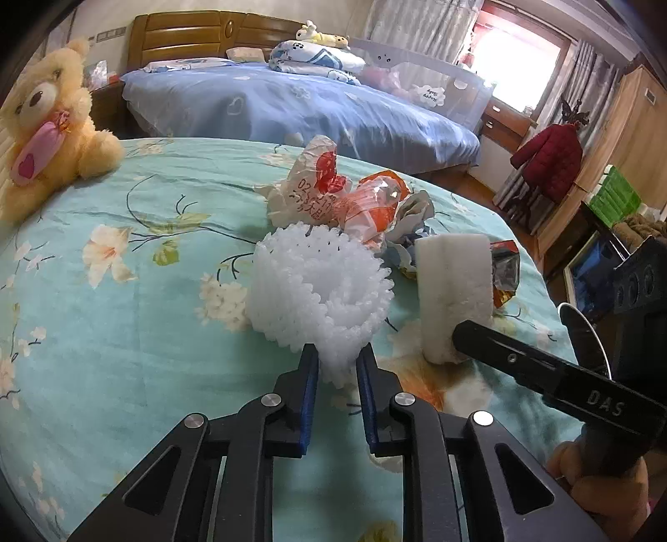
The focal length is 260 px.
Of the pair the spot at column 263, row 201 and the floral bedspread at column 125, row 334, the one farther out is the spot at column 263, row 201.
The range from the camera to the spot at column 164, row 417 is 0.100 m.
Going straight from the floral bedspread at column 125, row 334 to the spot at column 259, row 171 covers 0.225 m.
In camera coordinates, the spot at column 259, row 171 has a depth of 0.268 m.
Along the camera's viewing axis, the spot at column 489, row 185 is 2.069 m out.
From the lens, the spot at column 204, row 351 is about 0.131 m away.
